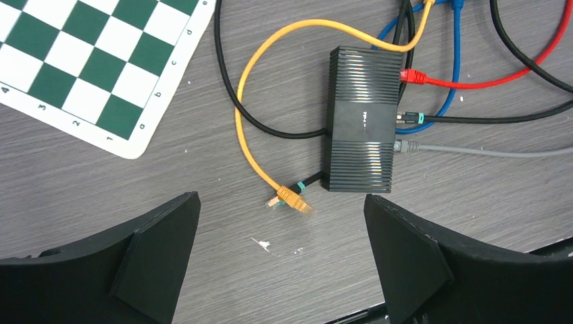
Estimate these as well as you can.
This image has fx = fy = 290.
Query: how far away is point (418, 262) from point (198, 58)
[millimeters]
Result: 295
Query: Which one is deeper in the image, point (131, 248) or point (198, 58)?
Result: point (198, 58)
Query: Please identify which of point (418, 262) and point (108, 132) is nearest the camera.
Result: point (418, 262)
Query: Tell me how far into the scene point (329, 125) sits, measured from the camera. [millimeters]
Result: 291
